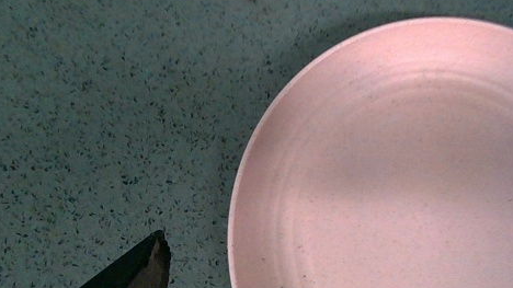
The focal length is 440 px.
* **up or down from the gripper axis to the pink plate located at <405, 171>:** down
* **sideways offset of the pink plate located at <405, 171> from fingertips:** right by 1.7 in
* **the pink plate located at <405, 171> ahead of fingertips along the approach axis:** 4.9 in
